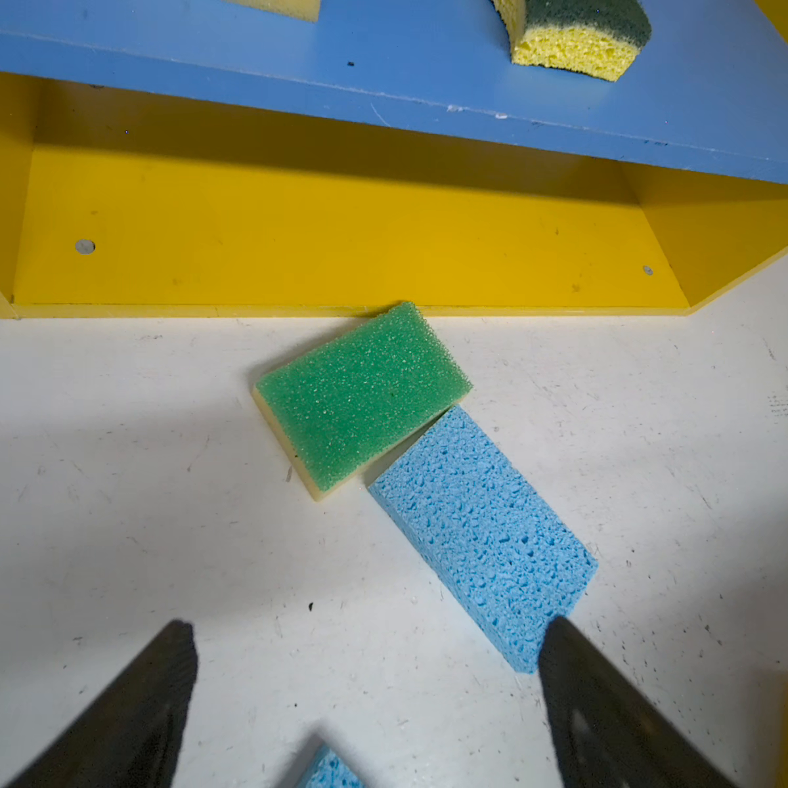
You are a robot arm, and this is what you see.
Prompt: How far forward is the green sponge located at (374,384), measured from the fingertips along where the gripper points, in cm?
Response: 16.8 centimetres

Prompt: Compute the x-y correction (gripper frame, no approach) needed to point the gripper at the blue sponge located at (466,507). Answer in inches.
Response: 2.3 inches right / 3.2 inches down

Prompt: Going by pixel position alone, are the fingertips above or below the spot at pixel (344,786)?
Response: above

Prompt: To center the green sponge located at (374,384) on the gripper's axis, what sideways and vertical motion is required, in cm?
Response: 0.8 centimetres right / 2.7 centimetres down

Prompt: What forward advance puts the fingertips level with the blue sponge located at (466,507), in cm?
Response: 13.2 centimetres

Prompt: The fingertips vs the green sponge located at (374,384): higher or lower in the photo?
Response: lower

